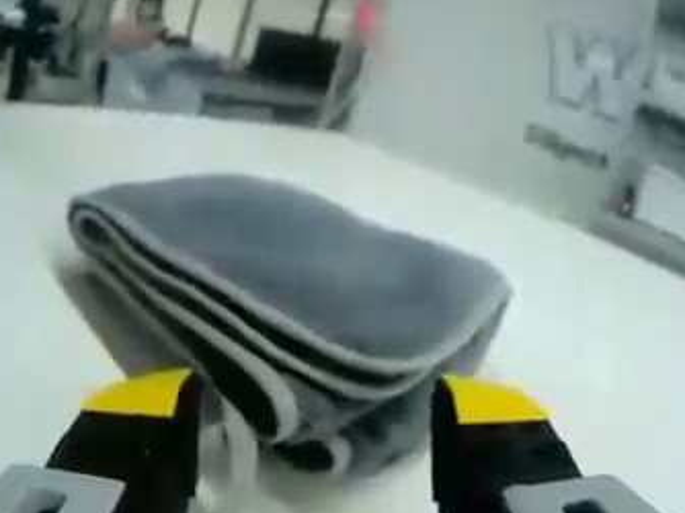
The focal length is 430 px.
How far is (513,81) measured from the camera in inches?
90.68

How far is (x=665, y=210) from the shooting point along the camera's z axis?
165.5cm

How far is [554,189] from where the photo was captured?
230.0cm

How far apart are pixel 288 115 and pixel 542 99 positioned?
5.137 feet

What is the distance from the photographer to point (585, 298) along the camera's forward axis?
0.440 metres

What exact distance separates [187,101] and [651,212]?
2.408 meters

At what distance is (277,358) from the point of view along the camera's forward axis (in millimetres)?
130

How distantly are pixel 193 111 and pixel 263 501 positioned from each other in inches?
87.22

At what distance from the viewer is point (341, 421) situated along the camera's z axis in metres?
0.128

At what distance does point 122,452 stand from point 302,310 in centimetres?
8.2

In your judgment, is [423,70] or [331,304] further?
[423,70]

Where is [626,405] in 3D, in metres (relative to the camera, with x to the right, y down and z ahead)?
(0.198, 0.113, 0.246)

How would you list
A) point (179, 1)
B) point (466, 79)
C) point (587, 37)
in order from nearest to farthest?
point (587, 37) < point (466, 79) < point (179, 1)

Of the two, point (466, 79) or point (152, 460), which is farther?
point (466, 79)

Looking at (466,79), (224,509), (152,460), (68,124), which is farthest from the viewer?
(466,79)

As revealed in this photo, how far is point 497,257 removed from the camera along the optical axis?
1.610ft

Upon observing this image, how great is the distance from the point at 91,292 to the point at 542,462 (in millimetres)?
214

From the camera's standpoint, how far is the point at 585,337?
1.108ft

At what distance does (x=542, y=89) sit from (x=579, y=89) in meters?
0.230

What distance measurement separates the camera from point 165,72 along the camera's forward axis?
2061 millimetres

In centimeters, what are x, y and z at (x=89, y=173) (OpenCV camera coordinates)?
(-23.1, -6.9, 34.4)

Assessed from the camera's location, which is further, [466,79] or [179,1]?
[179,1]

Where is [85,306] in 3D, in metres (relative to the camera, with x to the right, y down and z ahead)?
(-0.126, 0.030, 0.190)
